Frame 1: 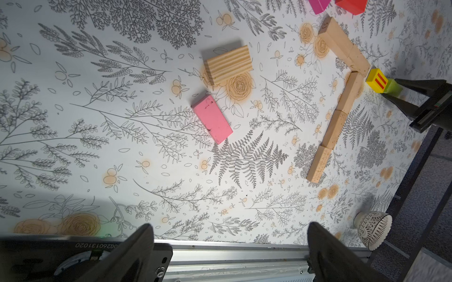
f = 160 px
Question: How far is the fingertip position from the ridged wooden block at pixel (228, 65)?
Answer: 0.176 metres

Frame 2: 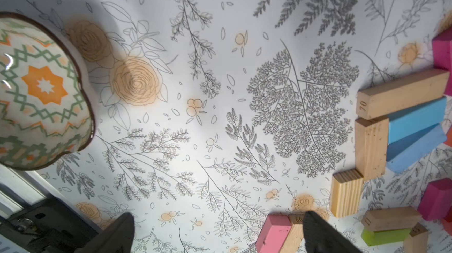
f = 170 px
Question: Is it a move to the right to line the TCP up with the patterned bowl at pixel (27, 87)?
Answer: no

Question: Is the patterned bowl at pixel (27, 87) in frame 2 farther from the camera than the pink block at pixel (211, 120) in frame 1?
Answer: no

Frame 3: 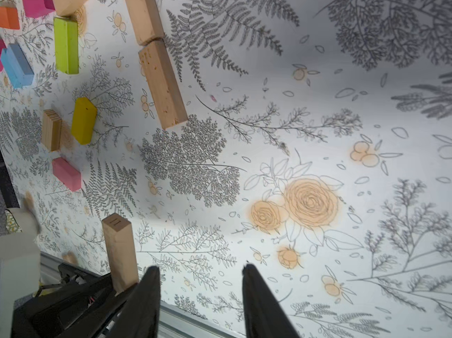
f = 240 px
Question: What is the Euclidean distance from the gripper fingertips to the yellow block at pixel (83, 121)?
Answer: 0.284 metres

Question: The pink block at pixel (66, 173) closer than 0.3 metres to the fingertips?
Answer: no

